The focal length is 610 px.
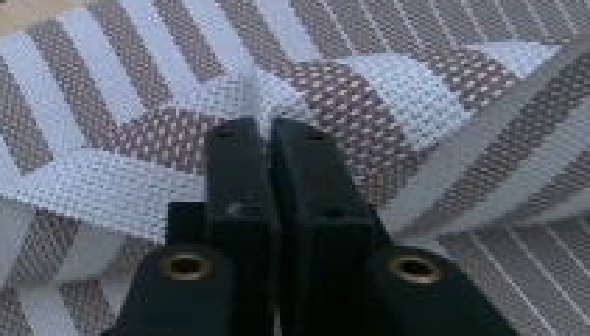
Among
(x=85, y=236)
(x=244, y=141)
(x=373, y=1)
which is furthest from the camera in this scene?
(x=373, y=1)

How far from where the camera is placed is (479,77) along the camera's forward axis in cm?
14.6

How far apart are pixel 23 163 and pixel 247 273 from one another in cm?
13.8

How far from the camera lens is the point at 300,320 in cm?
7.9

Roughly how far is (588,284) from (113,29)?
18.6cm

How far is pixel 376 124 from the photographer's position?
136mm

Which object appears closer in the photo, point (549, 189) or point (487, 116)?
point (487, 116)

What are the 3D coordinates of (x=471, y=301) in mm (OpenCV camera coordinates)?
(18, 14, 69)

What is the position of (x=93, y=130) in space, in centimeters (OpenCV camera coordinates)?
(-6.9, -1.3, 20.0)

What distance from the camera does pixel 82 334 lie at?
170 mm

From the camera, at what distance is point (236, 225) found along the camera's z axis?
0.253 feet

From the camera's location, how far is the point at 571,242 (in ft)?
0.731

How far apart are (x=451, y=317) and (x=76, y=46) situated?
0.185 metres

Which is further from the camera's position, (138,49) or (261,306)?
(138,49)

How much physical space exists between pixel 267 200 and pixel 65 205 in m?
0.065

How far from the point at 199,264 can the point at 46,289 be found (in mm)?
122

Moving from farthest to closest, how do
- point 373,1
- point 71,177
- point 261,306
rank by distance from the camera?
point 373,1 → point 71,177 → point 261,306

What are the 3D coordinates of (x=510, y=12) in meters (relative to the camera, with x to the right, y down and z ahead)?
(0.091, -0.067, 0.271)

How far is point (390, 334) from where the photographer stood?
0.067 meters

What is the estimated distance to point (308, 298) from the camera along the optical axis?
7.8 cm

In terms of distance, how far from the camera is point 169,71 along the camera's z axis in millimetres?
219

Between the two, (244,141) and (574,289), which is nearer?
(244,141)

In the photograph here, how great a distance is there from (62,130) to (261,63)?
78 millimetres
